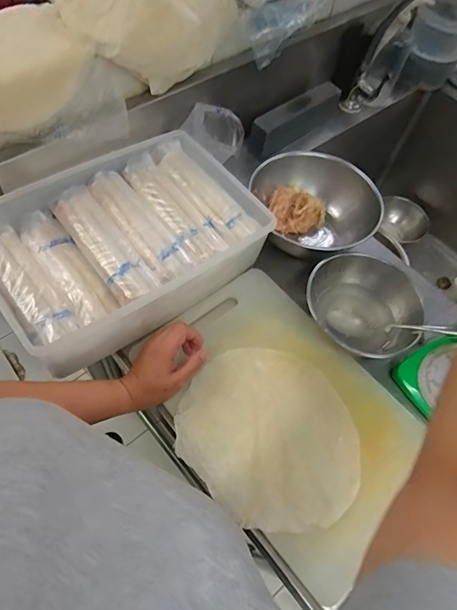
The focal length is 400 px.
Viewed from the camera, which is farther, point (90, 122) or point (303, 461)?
point (90, 122)

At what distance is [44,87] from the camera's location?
51.1 centimetres

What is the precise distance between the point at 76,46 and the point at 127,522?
0.576 metres

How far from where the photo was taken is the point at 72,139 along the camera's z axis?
0.569 meters

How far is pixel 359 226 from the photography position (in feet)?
2.291

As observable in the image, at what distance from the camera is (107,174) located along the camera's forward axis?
63.5cm

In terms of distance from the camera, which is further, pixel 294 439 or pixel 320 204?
pixel 320 204

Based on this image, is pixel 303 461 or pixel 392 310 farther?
pixel 392 310

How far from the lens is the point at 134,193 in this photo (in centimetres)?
62.7

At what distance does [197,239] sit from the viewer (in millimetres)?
589

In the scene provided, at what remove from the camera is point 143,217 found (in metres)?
0.594

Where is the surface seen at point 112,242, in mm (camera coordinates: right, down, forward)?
(-166, -89, 565)

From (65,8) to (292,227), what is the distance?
467 mm

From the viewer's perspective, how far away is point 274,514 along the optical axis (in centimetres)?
47.9

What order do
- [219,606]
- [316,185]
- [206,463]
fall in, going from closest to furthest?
[219,606] → [206,463] → [316,185]

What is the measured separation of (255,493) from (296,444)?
3.24 inches

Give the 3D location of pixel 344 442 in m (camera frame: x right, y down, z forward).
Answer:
(0.150, 0.178, 0.525)

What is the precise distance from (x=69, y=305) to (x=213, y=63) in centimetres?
48.1

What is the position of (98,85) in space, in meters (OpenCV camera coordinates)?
(-0.179, -0.300, 0.545)

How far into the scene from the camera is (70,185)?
610 millimetres

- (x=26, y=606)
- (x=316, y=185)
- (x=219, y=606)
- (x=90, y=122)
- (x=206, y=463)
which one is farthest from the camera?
(x=316, y=185)

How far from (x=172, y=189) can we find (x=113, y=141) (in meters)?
0.113

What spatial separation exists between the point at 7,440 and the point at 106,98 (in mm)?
505
